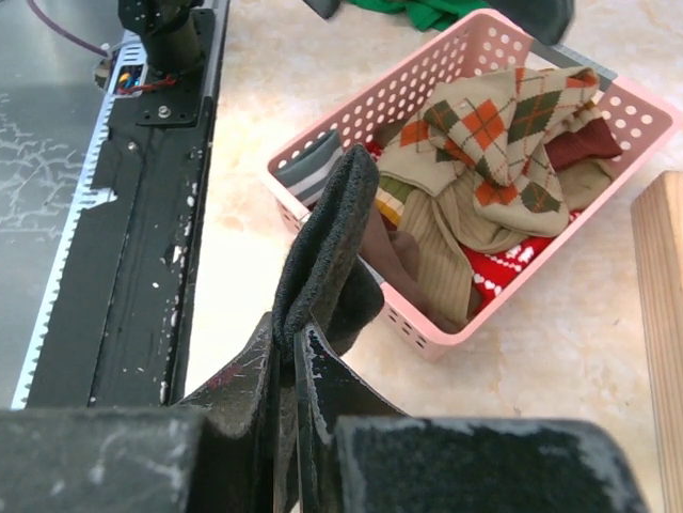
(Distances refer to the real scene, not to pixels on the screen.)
The spot at pixel (167, 319) lies at a distance from the spot at pixel (144, 371) of about 1.9 inches.
Along the camera's viewing axis, the spot at pixel (144, 371) is 14.7 inches out.
Of the spot at pixel (70, 333) and the spot at pixel (52, 476), the one sitting further away is the spot at pixel (70, 333).
The estimated distance from the spot at pixel (66, 175) to the spot at pixel (52, 476) is 20.6 inches.
Relative to the camera, the spot at pixel (540, 372) sits at a depth of 15.0 inches.
Relative to the spot at pixel (167, 319), the spot at pixel (185, 161) is further back by 3.2 inches.
In camera coordinates, the spot at pixel (66, 175) has a depth of 18.3 inches.
Measured in 3D, the distance from the spot at pixel (540, 372) to the spot at pixel (70, 333) is 15.6 inches.
